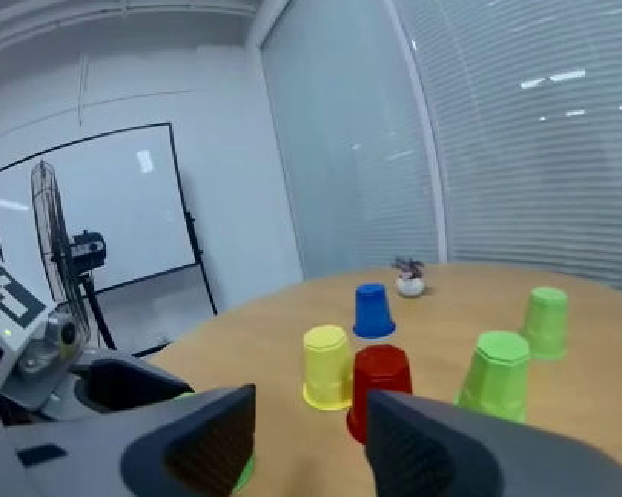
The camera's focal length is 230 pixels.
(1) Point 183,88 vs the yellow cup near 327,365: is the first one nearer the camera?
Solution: no
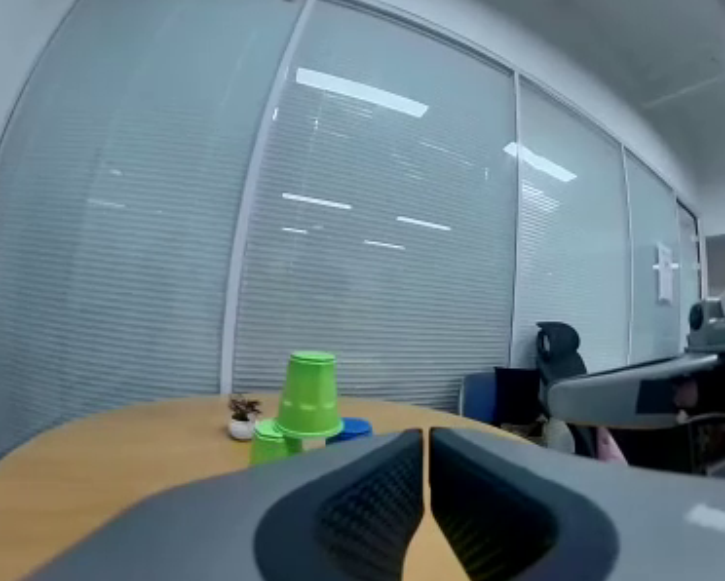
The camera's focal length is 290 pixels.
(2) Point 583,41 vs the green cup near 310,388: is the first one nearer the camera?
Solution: no
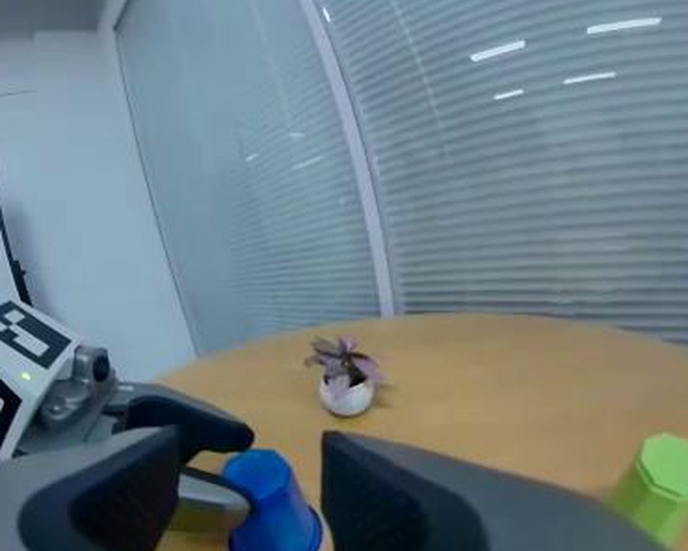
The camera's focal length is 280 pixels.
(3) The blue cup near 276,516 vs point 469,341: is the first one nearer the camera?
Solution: yes
